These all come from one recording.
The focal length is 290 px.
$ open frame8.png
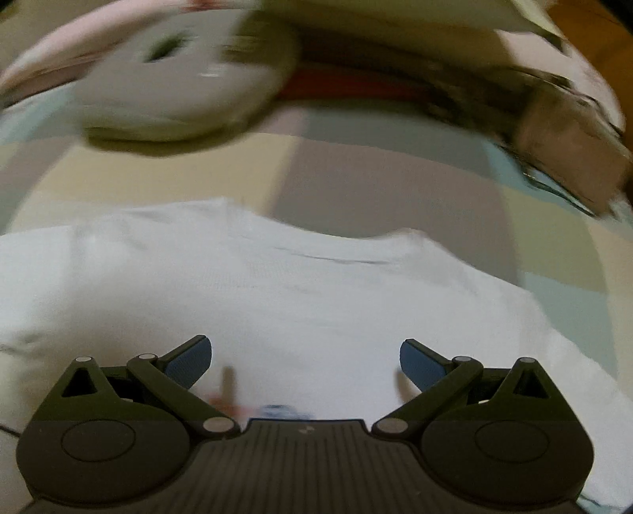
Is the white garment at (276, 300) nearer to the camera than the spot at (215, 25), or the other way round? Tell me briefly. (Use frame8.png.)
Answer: It looks like the white garment at (276, 300) is nearer.
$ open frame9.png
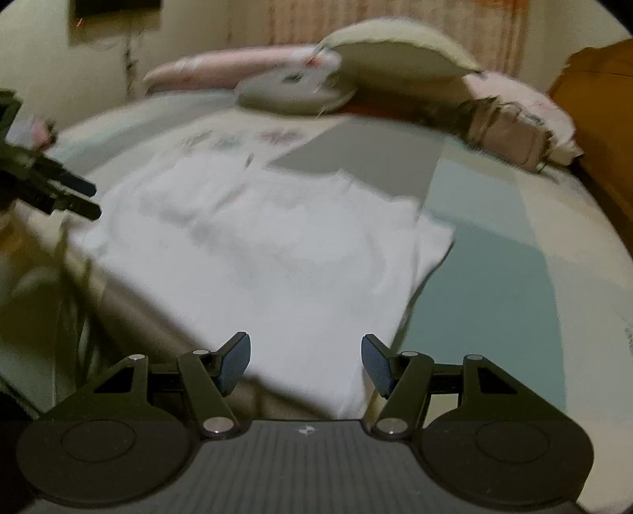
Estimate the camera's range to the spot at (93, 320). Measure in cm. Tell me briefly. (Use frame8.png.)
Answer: I'd estimate 17.8 centimetres.
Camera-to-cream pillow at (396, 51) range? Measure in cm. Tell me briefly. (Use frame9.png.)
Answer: It's about 55.1 centimetres away.
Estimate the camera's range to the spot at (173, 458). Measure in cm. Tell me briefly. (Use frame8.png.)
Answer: It's about 4.3 centimetres away.
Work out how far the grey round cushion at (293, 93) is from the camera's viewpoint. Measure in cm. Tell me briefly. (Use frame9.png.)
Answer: Maybe 64.6 centimetres.
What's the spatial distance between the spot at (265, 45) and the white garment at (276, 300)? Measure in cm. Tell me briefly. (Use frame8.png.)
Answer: They're about 32.3 centimetres apart.
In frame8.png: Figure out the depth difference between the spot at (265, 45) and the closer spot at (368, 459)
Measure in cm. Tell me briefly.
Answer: Approximately 24.7 centimetres.
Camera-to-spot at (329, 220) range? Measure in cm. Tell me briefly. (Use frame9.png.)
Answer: The camera is 28.6 centimetres from the spot at (329, 220).
